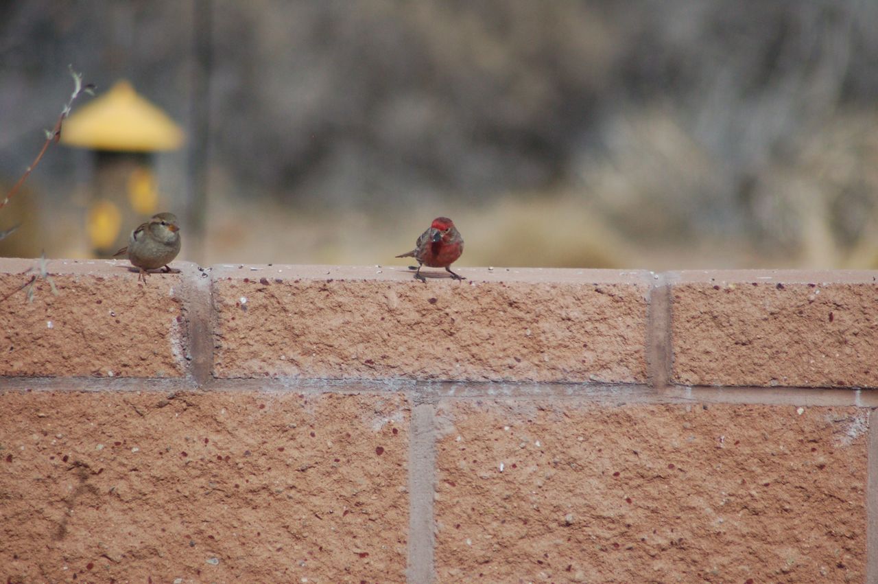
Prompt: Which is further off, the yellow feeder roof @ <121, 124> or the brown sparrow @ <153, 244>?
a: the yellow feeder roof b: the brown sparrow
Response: a

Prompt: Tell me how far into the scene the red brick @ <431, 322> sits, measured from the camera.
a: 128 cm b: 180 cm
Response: a

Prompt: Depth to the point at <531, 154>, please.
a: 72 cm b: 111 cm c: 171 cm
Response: c

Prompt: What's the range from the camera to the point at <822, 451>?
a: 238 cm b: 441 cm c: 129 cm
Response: c

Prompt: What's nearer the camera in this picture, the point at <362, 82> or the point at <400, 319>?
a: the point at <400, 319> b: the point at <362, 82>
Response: a

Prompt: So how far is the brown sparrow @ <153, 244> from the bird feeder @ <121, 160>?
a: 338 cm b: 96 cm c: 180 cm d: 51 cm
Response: d

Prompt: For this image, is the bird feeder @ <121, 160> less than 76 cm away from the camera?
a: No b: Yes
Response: a

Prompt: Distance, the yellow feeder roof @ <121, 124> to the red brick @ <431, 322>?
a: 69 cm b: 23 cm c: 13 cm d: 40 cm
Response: a

